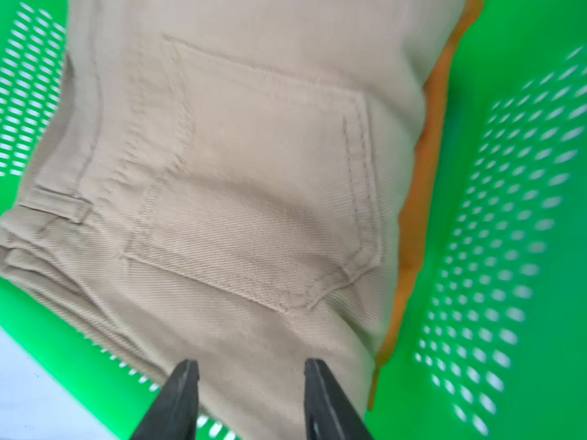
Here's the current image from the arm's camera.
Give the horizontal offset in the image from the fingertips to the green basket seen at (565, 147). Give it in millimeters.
About 114 mm to the right.
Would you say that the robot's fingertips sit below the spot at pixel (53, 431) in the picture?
No.
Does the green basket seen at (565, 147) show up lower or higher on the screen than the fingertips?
In the shot, the green basket seen at (565, 147) appears higher than the fingertips.
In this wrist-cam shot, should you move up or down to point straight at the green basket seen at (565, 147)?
Direction: up.
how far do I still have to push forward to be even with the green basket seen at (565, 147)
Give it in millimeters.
46 mm.
